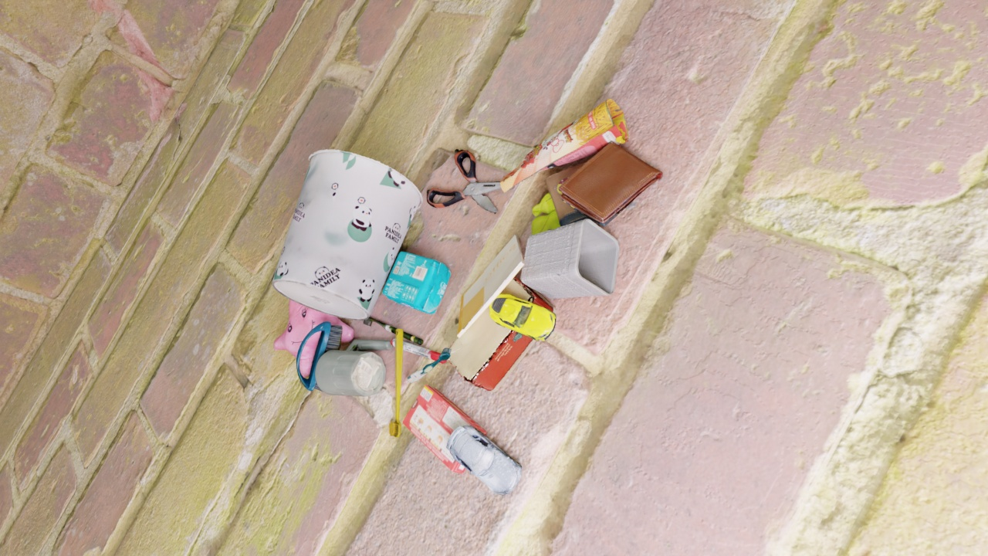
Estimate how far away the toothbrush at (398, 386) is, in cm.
121.9
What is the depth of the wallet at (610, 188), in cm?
105.0
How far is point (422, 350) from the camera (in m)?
1.224
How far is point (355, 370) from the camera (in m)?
1.244
